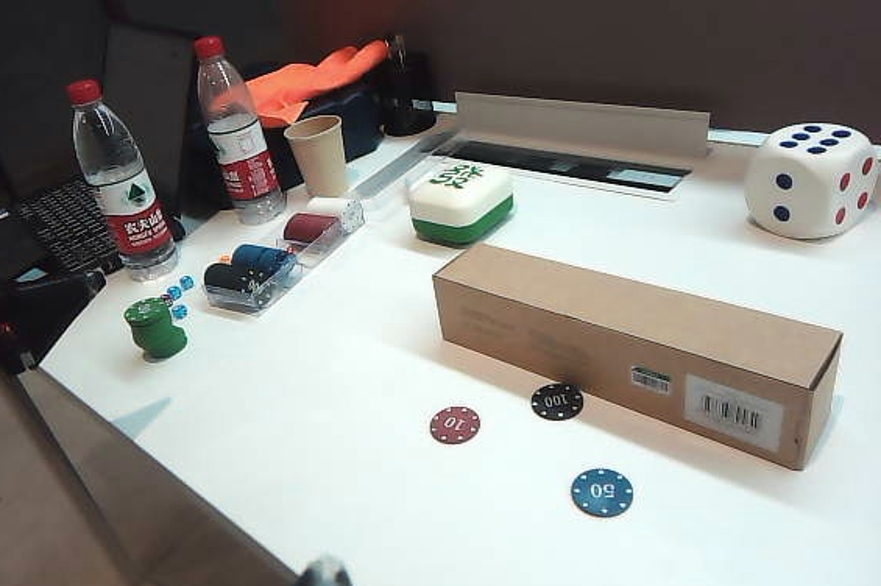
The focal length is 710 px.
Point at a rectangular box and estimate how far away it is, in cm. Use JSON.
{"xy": [635, 348], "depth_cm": 48.7}
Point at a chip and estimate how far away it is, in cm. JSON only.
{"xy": [557, 399], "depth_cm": 53.9}
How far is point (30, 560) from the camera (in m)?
1.476
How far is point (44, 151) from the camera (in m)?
2.849
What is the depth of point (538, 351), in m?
0.556
